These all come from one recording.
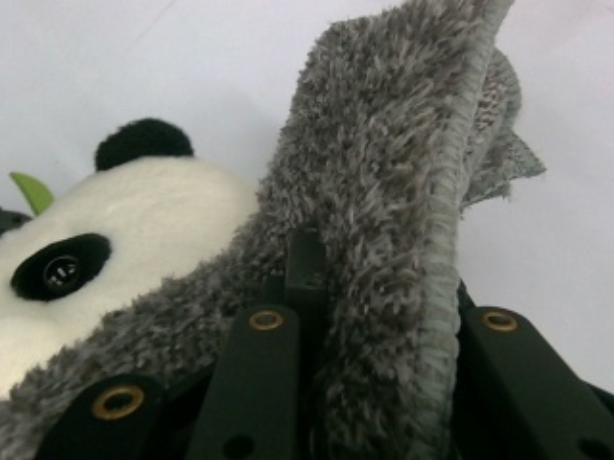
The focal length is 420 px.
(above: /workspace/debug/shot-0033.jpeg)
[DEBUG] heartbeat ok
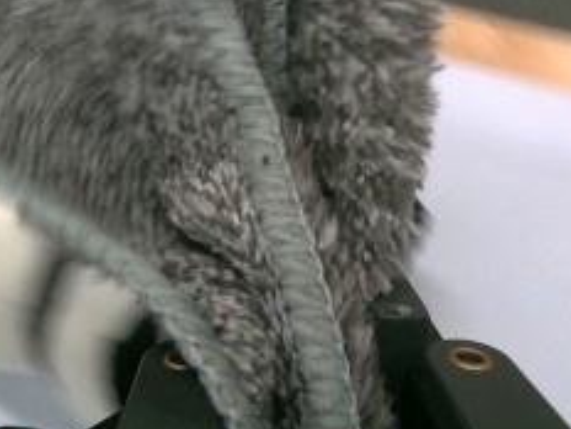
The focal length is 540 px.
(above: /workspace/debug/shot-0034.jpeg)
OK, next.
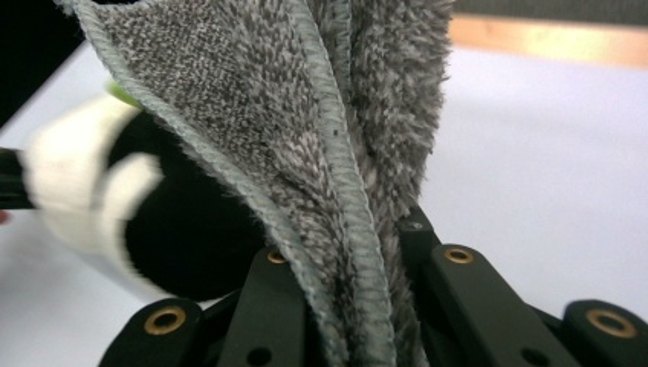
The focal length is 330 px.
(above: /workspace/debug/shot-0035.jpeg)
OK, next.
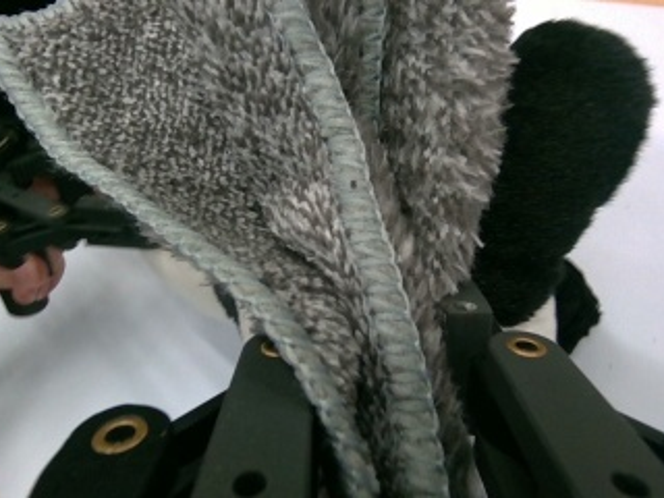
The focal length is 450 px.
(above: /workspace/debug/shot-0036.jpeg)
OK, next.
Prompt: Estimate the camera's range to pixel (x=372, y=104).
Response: About 3.3 inches.

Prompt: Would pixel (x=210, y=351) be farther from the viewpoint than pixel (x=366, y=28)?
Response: Yes.

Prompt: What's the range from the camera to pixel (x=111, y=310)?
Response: About 13.6 inches.

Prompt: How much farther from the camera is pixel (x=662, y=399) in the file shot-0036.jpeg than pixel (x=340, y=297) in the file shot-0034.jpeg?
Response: 4.3 inches.

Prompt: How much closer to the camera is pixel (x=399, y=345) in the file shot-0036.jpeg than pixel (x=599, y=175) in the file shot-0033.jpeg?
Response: 4.6 inches.

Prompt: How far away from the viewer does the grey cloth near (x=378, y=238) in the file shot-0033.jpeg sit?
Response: About 2.9 inches.

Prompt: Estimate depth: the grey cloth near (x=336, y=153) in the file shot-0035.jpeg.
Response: About 3.1 inches.

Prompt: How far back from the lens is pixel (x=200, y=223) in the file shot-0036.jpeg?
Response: About 3.4 inches.

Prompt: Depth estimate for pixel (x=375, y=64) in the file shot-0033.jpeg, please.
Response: About 3.5 inches.

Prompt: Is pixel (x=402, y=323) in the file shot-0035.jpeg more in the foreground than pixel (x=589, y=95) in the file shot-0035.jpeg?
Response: Yes.

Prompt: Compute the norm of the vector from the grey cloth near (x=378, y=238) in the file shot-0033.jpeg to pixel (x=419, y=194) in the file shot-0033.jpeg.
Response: About 0.4 inches.

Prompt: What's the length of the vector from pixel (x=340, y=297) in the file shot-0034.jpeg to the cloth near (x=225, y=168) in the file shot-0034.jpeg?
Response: About 1.0 inches.

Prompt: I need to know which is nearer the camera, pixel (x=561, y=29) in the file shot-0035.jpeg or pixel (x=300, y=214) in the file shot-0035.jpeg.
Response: Pixel (x=300, y=214) in the file shot-0035.jpeg.

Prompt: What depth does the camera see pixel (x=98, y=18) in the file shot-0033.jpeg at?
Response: About 9.9 inches.

